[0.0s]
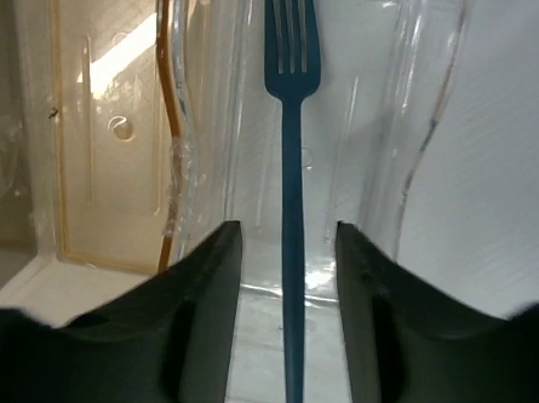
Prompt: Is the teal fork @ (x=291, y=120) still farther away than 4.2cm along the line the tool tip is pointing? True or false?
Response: True.

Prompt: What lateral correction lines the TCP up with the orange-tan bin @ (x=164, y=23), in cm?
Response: Left by 5.0cm.

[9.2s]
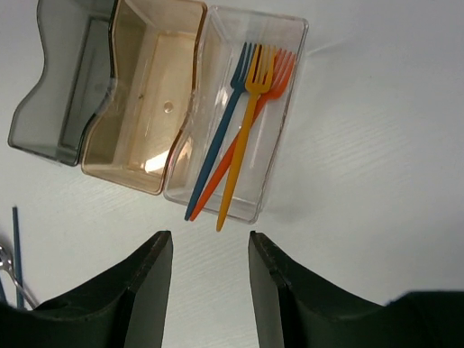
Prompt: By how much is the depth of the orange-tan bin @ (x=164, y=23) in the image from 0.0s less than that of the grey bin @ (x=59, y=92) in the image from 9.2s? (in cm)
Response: 17.7cm.

